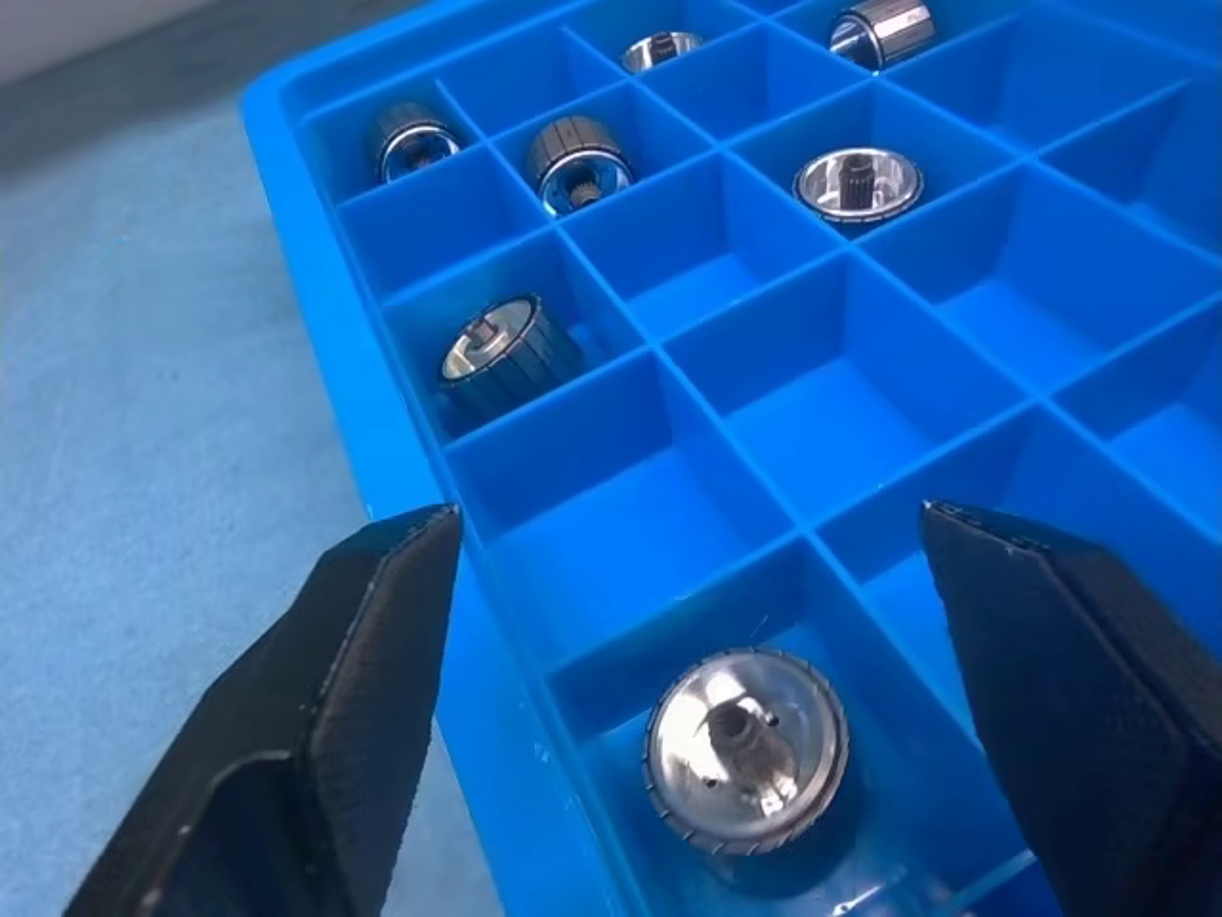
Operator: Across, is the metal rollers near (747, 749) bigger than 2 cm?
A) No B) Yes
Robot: B)
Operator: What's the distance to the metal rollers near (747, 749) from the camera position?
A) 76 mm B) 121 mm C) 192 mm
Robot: B)
